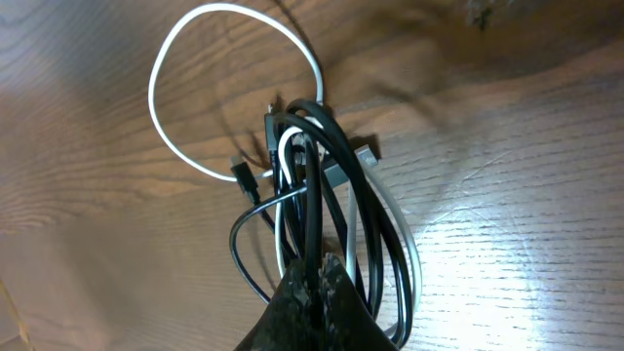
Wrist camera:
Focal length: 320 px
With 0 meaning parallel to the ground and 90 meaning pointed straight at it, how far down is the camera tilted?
54 deg
